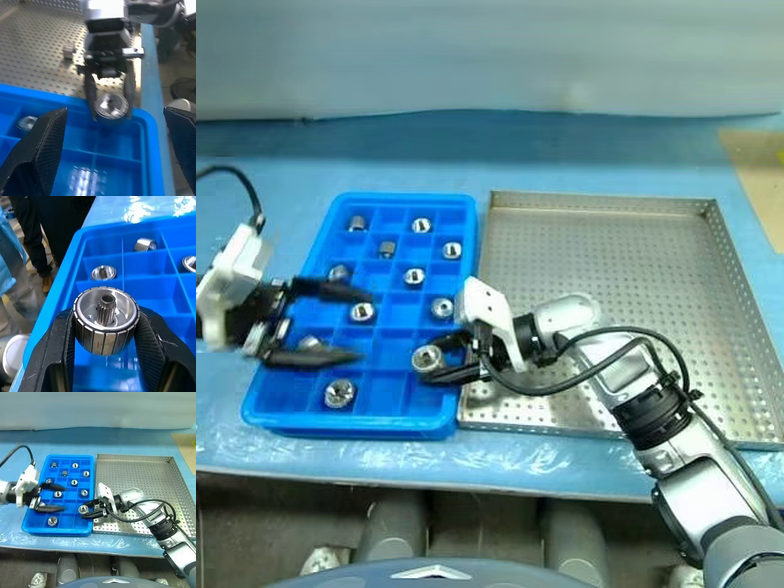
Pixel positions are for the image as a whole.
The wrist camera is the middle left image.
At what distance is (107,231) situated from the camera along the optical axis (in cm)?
23.0

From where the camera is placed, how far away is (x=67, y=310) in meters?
0.085

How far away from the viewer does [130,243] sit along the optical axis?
0.236 meters

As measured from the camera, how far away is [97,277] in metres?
0.195

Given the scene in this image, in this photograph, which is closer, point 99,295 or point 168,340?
point 168,340

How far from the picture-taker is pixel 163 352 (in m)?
0.063

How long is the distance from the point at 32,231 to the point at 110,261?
1.006m

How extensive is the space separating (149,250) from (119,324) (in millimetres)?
144

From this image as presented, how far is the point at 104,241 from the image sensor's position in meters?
0.238

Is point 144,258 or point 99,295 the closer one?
point 99,295

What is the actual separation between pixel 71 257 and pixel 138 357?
5.65 inches

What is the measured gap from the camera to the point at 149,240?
0.755ft

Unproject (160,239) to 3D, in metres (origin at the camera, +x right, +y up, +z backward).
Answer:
(0.084, 0.073, -0.223)

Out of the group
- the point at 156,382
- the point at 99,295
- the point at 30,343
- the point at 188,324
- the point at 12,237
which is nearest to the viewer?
the point at 156,382

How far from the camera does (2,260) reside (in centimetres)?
52.1

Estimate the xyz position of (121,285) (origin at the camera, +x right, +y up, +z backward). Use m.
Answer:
(0.025, 0.009, -0.175)

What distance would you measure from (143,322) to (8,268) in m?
0.657
